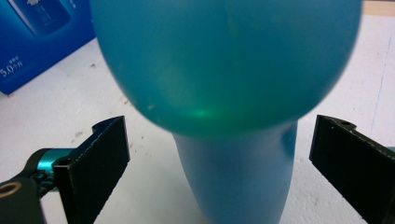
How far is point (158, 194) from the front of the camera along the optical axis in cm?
17.2

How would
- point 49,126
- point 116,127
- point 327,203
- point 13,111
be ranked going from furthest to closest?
point 13,111
point 49,126
point 327,203
point 116,127

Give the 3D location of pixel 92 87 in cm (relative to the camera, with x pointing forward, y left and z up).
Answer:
(29.3, 15.2, 3.5)

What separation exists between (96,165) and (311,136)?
0.175 m

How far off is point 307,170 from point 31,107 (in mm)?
355

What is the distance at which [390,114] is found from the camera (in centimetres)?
17.7

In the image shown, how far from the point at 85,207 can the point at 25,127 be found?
0.903ft

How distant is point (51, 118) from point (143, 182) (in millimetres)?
177

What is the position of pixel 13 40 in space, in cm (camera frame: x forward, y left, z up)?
(30.6, 27.9, 10.8)

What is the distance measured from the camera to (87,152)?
0.068 m

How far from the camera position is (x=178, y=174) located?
18.1 centimetres

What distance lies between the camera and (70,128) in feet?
0.809

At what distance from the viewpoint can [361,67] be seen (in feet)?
0.717

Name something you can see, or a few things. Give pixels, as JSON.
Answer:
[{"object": "bottle", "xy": [228, 93]}]

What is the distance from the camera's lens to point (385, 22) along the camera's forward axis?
0.256 meters

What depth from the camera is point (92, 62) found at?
338 millimetres

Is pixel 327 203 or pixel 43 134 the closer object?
pixel 327 203

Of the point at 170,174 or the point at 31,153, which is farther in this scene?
the point at 31,153
